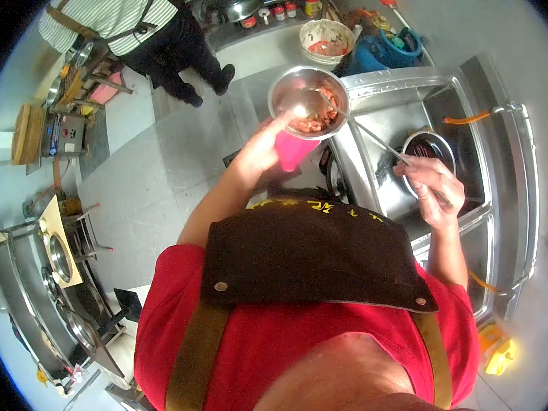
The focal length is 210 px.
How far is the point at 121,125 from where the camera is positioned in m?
1.31

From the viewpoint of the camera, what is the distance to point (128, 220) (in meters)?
1.42

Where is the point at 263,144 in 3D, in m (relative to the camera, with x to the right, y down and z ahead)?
(-0.020, -0.109, 0.363)

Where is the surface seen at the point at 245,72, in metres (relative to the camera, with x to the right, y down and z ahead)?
(-0.203, -0.892, 1.204)

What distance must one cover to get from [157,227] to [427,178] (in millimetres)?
1663

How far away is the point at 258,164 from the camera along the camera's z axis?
379mm

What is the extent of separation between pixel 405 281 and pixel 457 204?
122mm

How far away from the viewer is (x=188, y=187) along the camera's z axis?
1.37m

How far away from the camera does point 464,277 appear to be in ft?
0.81

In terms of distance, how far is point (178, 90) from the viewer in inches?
48.53

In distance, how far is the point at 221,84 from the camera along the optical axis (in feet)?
4.01

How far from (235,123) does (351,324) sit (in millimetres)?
1317

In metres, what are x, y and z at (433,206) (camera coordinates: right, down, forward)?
(0.204, -0.002, 0.212)

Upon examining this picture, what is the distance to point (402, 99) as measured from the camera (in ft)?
2.15

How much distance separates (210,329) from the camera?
143mm
